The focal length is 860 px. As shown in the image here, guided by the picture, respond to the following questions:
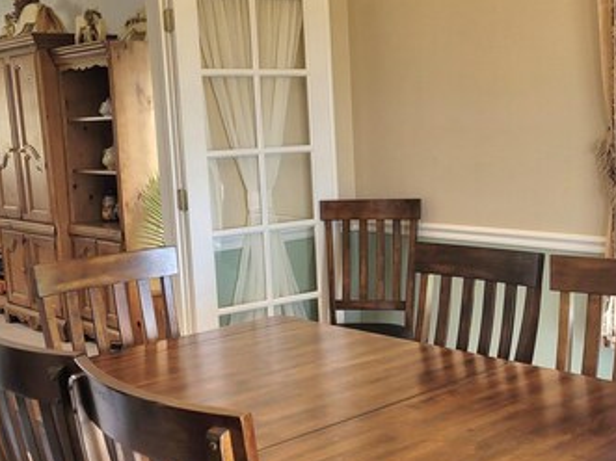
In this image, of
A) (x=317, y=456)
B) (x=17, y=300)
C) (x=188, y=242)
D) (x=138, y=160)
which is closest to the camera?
(x=317, y=456)

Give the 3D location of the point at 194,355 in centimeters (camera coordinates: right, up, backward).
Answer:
(-30, -33, -227)

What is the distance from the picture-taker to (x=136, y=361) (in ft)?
7.31

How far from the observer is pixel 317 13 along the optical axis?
3.93m

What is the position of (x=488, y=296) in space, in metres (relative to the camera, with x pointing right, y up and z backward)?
(0.49, -0.18, -2.32)

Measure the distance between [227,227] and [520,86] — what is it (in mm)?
1381

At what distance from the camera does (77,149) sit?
5.50 metres

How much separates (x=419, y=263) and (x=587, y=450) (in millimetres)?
1091

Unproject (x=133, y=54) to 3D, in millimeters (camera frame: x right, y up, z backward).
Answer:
(-992, 1000, -4994)

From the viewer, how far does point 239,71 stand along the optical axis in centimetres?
374

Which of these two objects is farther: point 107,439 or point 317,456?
point 317,456

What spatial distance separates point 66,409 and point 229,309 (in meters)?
2.49

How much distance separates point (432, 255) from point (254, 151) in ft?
5.00

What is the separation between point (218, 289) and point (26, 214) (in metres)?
2.56

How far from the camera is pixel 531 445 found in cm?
153

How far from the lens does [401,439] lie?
160 cm

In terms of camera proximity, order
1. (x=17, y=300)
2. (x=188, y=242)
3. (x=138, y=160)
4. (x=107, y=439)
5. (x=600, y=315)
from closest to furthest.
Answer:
1. (x=107, y=439)
2. (x=600, y=315)
3. (x=188, y=242)
4. (x=138, y=160)
5. (x=17, y=300)

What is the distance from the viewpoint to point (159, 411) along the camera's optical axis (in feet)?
3.41

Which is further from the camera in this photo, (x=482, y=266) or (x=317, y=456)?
(x=482, y=266)

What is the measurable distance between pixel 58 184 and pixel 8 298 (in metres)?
1.31

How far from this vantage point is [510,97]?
344 cm

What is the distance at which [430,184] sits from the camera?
3.85m

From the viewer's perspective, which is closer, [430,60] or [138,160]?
[430,60]
